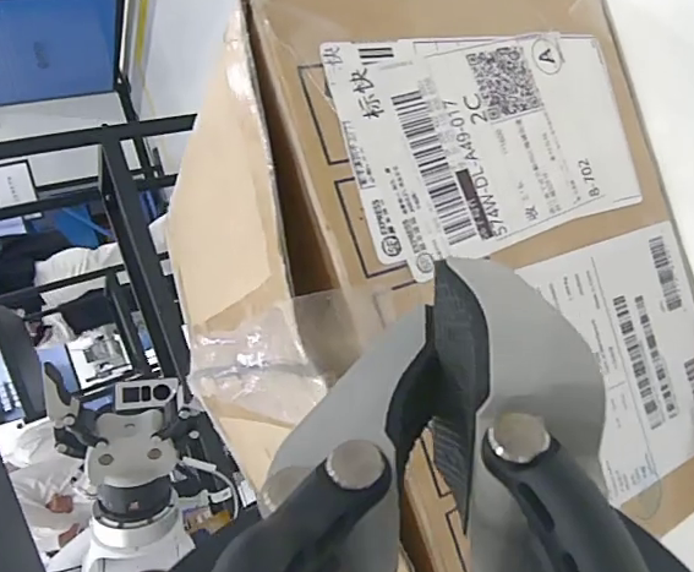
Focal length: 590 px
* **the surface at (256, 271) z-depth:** 216mm.
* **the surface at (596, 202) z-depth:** 227mm.
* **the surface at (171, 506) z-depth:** 575mm.
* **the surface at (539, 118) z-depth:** 222mm.
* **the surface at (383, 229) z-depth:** 194mm.
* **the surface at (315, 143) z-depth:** 189mm.
